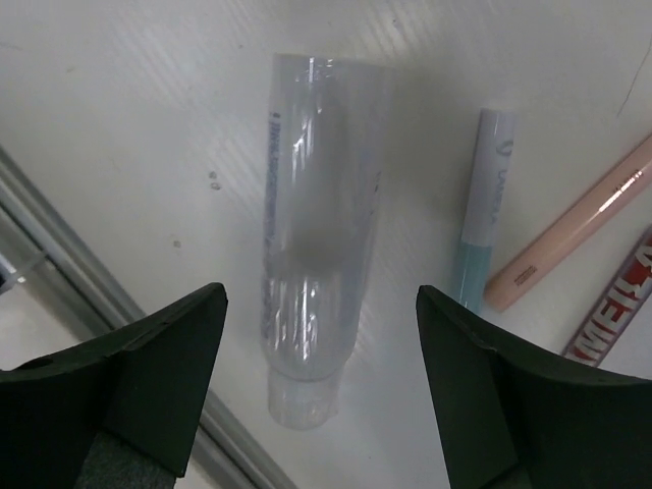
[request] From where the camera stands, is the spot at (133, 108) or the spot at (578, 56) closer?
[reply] spot at (578, 56)
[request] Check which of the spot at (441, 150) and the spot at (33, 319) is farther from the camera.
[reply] spot at (33, 319)
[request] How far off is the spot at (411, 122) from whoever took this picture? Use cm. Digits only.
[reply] 16.3
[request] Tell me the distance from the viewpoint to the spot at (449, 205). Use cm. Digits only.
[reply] 17.3
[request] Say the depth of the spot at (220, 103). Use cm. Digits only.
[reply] 17.0
